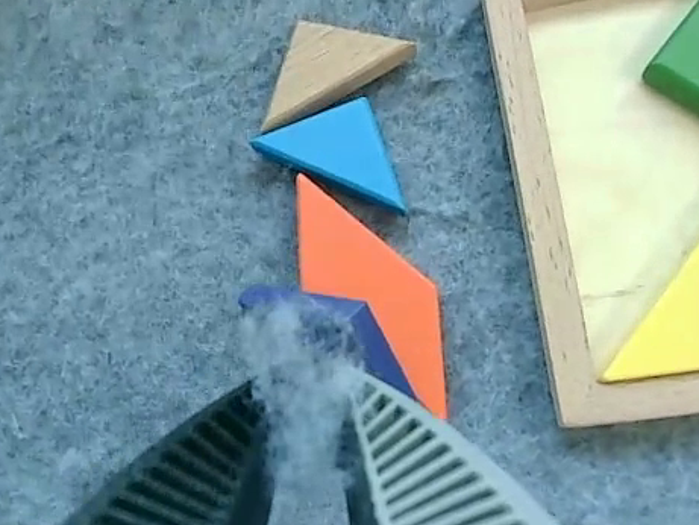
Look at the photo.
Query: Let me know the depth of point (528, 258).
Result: Roughly 18.0 centimeters.
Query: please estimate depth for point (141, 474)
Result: It's 9.5 centimeters away.
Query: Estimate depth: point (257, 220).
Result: 19.6 centimeters, roughly.
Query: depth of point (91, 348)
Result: 19.5 centimeters or so.
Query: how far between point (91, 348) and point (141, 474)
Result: Roughly 10.9 centimeters in a straight line.
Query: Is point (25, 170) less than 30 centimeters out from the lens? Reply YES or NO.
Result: YES.
